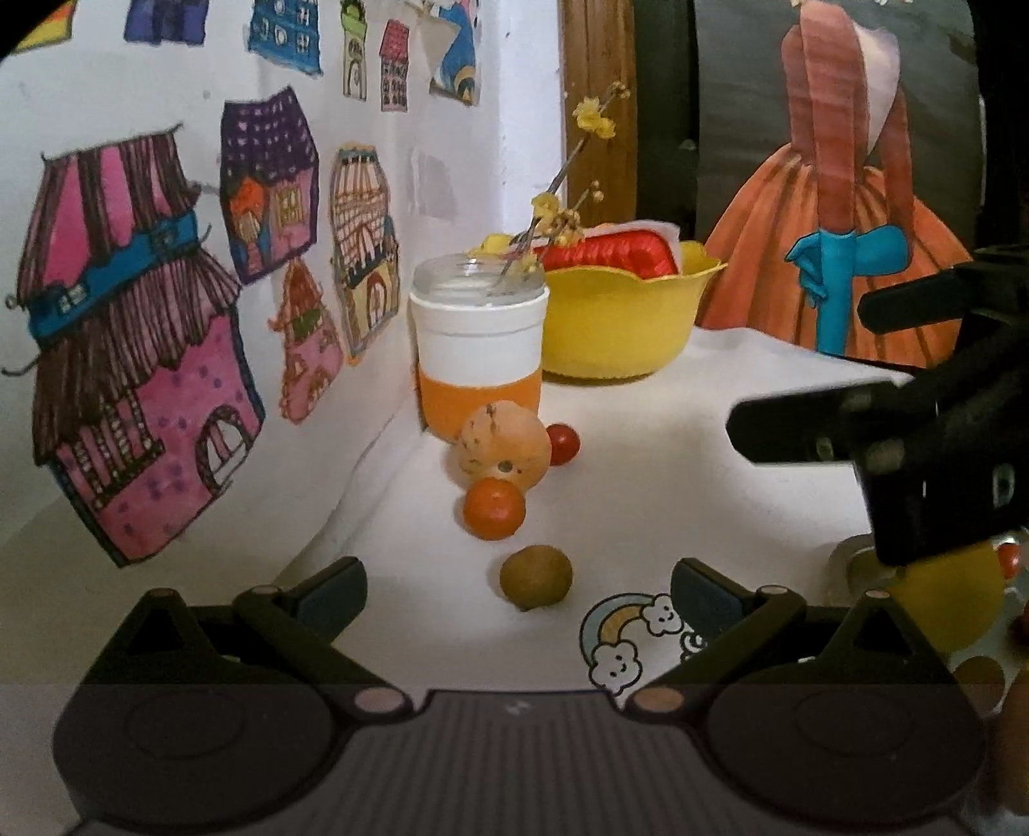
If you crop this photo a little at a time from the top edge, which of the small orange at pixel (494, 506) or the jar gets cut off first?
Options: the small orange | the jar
the jar

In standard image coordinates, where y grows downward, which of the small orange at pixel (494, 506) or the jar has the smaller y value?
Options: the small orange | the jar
the jar

